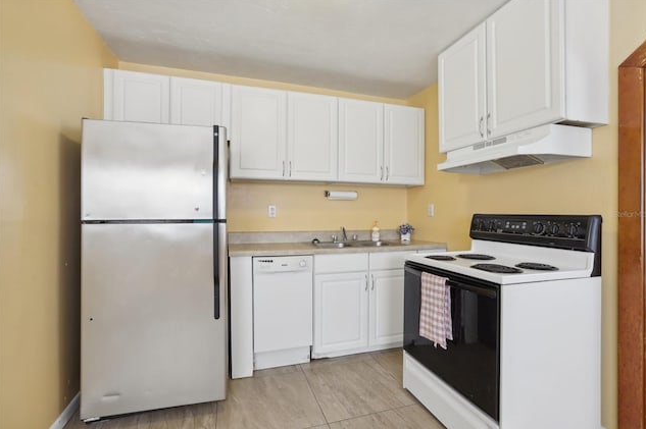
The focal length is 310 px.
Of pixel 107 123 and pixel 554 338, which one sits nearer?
pixel 554 338

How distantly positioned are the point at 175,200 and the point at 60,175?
2.05 feet

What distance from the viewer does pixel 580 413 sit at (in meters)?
1.44

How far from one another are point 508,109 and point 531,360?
1.27 m

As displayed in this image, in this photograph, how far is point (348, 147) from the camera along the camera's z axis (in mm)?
2808

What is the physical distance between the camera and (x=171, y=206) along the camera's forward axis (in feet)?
5.78

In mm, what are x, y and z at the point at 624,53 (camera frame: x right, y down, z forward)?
(1391, -745, 1441)

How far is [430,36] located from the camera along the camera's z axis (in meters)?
2.11

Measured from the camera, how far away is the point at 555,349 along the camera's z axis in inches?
55.4

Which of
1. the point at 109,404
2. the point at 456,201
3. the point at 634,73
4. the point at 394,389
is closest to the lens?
the point at 634,73

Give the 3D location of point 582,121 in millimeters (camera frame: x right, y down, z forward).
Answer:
(1228, -440, 1478)

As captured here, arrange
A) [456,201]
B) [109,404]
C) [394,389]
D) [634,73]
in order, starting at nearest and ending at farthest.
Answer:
[634,73]
[109,404]
[394,389]
[456,201]

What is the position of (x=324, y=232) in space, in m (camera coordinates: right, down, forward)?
(0.01, 0.18, 3.04)

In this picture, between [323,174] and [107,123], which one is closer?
[107,123]

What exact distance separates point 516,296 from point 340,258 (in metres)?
1.32

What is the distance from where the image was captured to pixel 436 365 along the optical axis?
1.74 metres

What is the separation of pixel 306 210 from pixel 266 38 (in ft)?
4.86

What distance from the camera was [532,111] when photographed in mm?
1574

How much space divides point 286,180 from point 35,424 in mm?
2083

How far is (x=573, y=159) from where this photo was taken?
1.67 meters

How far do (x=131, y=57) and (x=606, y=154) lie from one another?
3.17 meters

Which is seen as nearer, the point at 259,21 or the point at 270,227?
the point at 259,21

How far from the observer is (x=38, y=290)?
1513 millimetres
